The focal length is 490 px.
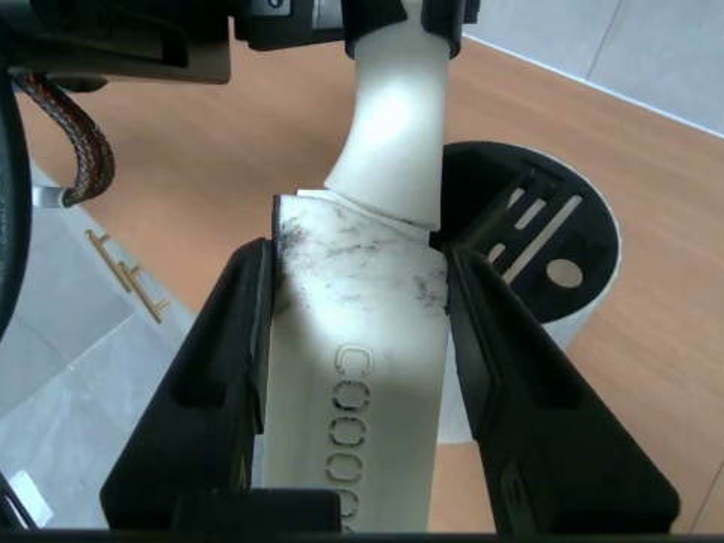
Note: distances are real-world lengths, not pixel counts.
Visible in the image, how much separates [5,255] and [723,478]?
0.48 m

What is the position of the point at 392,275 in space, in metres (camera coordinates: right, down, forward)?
(0.007, 0.001, 0.129)

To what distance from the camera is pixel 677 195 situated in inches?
22.29

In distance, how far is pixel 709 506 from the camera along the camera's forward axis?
0.38m

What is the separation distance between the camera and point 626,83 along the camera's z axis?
2.178 ft

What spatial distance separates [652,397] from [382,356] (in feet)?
1.29

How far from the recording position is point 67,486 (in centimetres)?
113.9

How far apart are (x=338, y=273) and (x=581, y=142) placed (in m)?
0.59

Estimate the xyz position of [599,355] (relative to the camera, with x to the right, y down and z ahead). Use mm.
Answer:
(206, 73, 450)

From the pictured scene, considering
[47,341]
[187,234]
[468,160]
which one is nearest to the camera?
[468,160]

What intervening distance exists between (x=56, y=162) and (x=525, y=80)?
2.129ft

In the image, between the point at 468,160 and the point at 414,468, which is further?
the point at 468,160

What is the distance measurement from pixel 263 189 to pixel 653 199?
1.430ft

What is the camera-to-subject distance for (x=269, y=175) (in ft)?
1.95

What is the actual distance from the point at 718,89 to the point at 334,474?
0.68 m

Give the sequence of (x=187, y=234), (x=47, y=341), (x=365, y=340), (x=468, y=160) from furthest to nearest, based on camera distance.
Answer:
(x=47, y=341), (x=187, y=234), (x=468, y=160), (x=365, y=340)

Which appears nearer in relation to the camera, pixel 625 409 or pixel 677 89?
pixel 625 409

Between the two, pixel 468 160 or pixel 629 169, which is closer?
pixel 468 160

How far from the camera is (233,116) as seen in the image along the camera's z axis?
671mm

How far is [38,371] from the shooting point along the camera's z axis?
47.49 inches

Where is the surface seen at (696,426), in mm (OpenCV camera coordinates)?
(264, 123, 415)

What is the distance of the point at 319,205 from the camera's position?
132mm

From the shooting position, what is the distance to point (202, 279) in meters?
0.50
